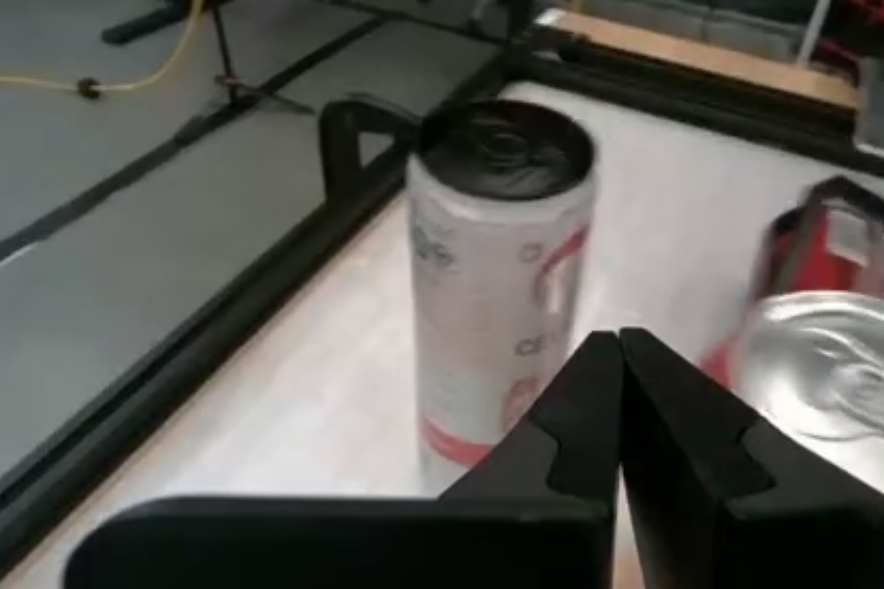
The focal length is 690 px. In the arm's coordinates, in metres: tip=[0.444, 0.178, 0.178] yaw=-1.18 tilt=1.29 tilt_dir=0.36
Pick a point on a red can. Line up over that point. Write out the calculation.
Red can: pixel (859, 383)
Where the gripper would land: below the picture
Gap right in the picture ≈ 0.049 m
Gap up in the picture ≈ 0.009 m
Picture right, in the arm's axes = (cos(yaw), sin(yaw)) = (cos(-1.18), sin(-1.18)) = (0.381, -0.925)
Picture up, in the arm's axes = (-sin(yaw), cos(yaw)) = (0.925, 0.381)
Move = gap right × picture right + gap up × picture up = 0.049 × (0.381, -0.925) + 0.009 × (0.925, 0.381) = (0.027, -0.042) m
Goal = tip + move = (0.444, 0.178) + (0.027, -0.042) = (0.471, 0.136) m
Distance to move = √(0.027² + (-0.042)²) = 0.050 m
Lined up before moving (within 0.02 m)? 0.050 ≥ 0.02, so no
